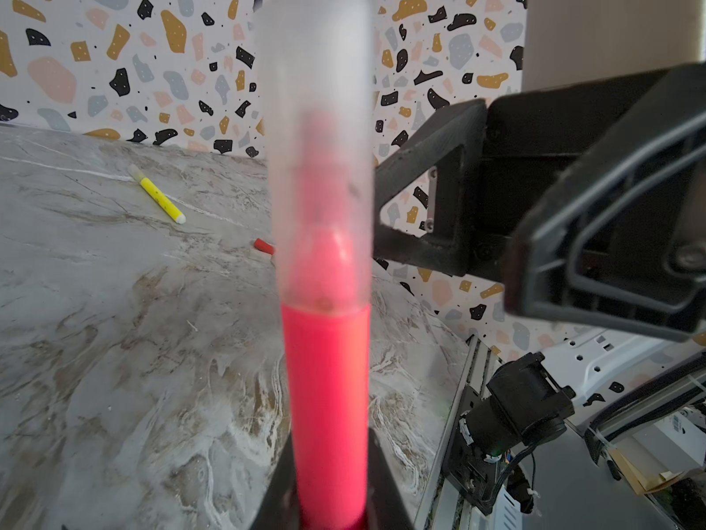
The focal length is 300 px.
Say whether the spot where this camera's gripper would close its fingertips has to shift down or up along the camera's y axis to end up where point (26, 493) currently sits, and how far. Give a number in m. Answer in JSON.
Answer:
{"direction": "down", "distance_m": 0.083}

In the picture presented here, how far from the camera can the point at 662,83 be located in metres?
0.085

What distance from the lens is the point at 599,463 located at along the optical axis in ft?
2.004

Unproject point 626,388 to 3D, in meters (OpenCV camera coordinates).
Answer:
(0.549, 0.233, 0.619)

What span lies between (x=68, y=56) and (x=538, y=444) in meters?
0.842

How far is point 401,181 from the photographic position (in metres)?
0.102

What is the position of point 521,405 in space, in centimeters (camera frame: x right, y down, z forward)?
(21.0, 16.5, 37.8)

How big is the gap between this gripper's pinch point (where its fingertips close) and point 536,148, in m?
0.124

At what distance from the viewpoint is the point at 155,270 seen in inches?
14.18

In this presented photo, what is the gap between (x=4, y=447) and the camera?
0.607 feet

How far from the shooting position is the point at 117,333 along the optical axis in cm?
28.0

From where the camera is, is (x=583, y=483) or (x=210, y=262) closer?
(x=210, y=262)

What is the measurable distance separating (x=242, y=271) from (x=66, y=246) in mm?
200

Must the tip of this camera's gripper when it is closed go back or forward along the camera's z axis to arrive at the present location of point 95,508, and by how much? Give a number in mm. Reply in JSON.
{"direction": "forward", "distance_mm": 96}

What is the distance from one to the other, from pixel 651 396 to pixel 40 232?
3.241 ft

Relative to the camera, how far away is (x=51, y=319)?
0.257 meters

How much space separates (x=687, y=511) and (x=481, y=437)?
603 millimetres

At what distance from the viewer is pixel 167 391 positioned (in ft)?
0.875

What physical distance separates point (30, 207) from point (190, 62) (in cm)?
40.8

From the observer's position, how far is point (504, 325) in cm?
71.0

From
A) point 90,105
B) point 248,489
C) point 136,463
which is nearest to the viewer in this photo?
point 136,463

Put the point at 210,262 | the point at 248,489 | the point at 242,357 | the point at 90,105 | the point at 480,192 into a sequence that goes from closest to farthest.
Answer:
the point at 480,192, the point at 248,489, the point at 242,357, the point at 210,262, the point at 90,105

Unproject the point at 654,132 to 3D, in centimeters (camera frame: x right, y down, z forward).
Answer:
(6.4, -2.6, 6.9)

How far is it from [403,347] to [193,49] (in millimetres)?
662

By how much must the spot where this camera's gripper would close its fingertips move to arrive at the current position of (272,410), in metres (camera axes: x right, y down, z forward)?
(-0.082, 0.092, 0.220)

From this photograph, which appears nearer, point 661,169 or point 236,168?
point 661,169

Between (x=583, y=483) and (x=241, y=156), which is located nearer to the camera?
(x=583, y=483)
